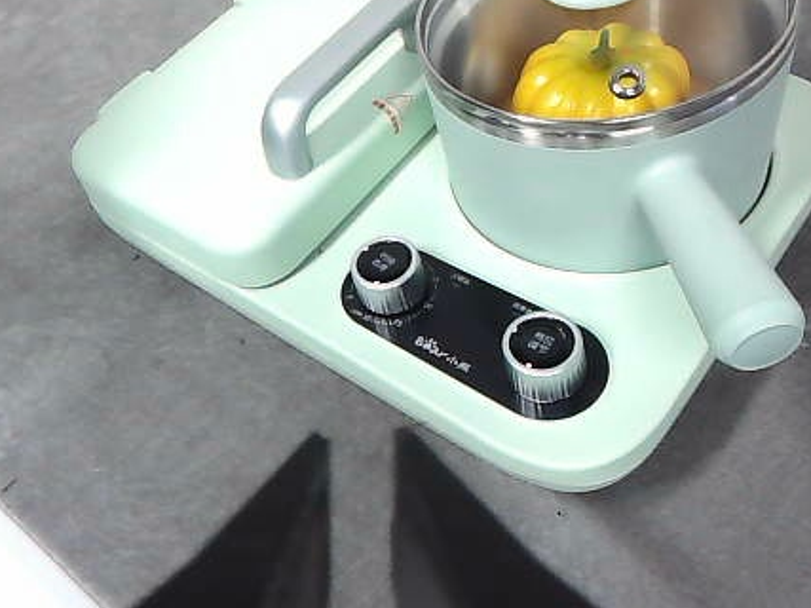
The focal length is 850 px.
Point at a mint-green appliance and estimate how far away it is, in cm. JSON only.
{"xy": [276, 164], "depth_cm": 42.2}
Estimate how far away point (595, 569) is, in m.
0.360
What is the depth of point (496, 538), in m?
0.090
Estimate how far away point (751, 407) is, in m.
0.389
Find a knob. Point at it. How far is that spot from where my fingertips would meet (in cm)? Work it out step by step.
Where the fingertips would meet: pixel (363, 461), depth ~ 12.3 cm
Knob: pixel (542, 342), depth ~ 35.2 cm
Ahead = object depth - fingertip depth = 35.2 - 12.3 = 22.9 cm
Right of the fingertips ~ 7.5 cm
Down from the fingertips ~ 0.6 cm
Total distance = sqrt(ahead**2 + right**2 + down**2) = sqrt(22.9**2 + 7.5**2 + 0.6**2) = 24.1 cm
